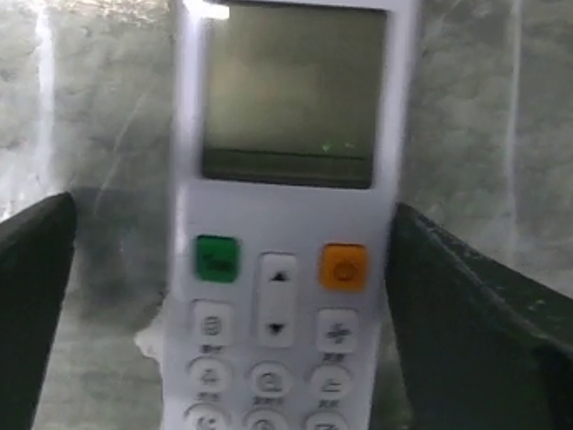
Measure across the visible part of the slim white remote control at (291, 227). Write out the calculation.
Physical size ≈ 4.5 cm
Endpoints: (172, 223), (388, 232)
Apparent size = √((388 − 172)² + (232 − 223)²) = 216 px
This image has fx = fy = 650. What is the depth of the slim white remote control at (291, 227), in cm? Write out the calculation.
Depth = focal length × physical size ÷ apparent size = 650 × 4.5 ÷ 216 = 13.5 cm
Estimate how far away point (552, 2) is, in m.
0.15
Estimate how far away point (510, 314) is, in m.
0.09
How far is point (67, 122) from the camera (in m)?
0.15
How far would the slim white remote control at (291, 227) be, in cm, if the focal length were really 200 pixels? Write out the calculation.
Depth = focal length × physical size ÷ apparent size = 200 × 4.5 ÷ 216 = 4.2 cm
